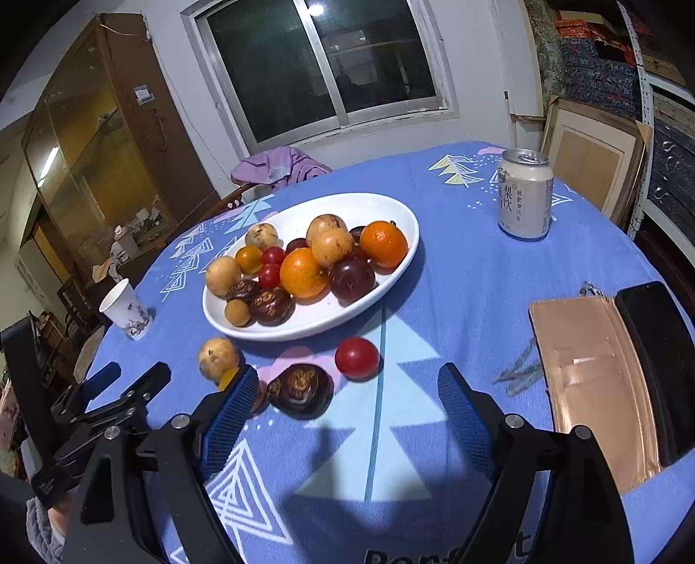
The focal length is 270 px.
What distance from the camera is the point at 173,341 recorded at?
0.30m

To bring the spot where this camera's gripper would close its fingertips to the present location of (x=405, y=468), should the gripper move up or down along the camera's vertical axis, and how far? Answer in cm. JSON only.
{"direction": "down", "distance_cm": 7.0}

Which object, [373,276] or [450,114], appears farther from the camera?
[450,114]

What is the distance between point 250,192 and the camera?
1342 millimetres

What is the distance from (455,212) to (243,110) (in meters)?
1.44

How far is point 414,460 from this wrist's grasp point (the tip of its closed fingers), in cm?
7.7

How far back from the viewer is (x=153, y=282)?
0.47 meters

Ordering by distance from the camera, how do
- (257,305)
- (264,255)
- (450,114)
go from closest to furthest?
1. (257,305)
2. (264,255)
3. (450,114)

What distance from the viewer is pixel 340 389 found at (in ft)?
0.64

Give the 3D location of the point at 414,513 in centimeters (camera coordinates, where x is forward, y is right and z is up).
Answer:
(11.4, 3.8, -12.6)

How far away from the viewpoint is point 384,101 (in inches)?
43.85

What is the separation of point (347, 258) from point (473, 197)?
0.24m

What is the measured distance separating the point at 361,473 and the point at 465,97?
1.47m

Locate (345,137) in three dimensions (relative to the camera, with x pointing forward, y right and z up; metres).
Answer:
(1.178, -0.020, 0.800)

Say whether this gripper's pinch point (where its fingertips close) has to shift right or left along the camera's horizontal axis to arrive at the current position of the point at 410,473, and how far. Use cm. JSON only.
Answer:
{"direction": "right", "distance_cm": 3.6}

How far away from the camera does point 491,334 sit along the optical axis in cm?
18.5

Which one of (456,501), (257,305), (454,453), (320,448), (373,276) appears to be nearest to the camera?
(456,501)

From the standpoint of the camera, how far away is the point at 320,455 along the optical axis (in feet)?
0.52

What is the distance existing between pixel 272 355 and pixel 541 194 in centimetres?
30.8

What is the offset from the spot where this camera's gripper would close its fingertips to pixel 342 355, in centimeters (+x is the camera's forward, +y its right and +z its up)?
(5.7, -0.6, -0.5)

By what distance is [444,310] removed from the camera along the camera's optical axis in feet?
0.71

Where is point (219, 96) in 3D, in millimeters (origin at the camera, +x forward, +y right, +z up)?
(1006, -694, 1065)

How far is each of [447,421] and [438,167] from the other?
1.430ft

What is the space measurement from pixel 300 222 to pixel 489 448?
37.4 centimetres

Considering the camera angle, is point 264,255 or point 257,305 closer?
point 257,305

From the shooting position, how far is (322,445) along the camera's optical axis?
16.4 cm

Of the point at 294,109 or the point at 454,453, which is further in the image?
the point at 294,109
